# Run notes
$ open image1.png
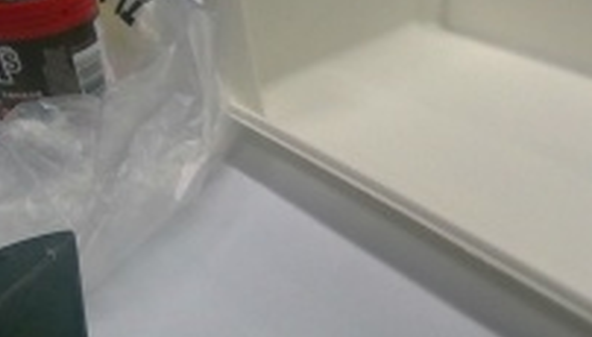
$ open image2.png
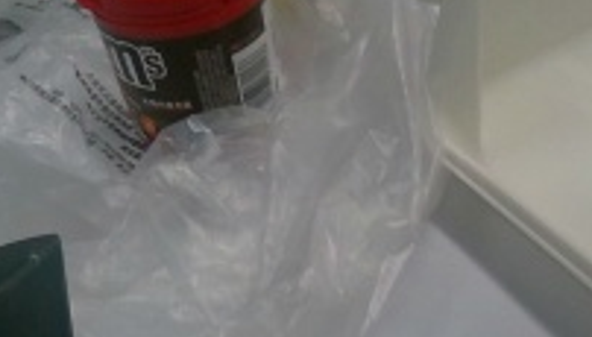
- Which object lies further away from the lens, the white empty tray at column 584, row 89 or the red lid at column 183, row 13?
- The white empty tray
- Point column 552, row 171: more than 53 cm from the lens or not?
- No
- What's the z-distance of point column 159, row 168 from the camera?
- 20.4 cm
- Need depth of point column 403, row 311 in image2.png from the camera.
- 19.6 cm
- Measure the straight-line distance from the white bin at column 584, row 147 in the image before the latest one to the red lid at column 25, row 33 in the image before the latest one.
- 26.8 cm
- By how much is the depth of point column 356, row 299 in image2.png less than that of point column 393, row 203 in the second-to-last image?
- 6.6 cm
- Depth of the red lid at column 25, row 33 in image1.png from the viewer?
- 29.7 cm
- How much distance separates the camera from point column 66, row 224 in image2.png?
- 20.5 cm
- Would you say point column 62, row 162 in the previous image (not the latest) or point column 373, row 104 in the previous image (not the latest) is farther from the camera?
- Point column 373, row 104 in the previous image (not the latest)
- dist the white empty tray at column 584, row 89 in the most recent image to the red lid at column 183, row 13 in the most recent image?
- 16.3 cm
